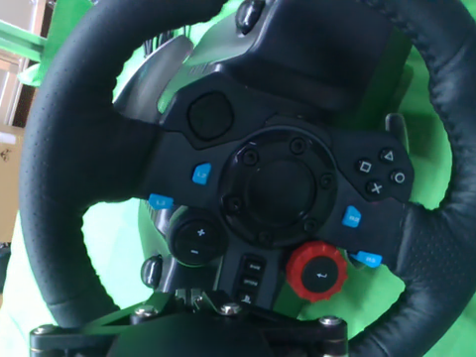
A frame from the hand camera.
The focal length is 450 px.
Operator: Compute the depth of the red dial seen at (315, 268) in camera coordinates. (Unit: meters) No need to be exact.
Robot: 0.26 m
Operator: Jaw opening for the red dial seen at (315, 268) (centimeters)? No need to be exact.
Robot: 3 cm
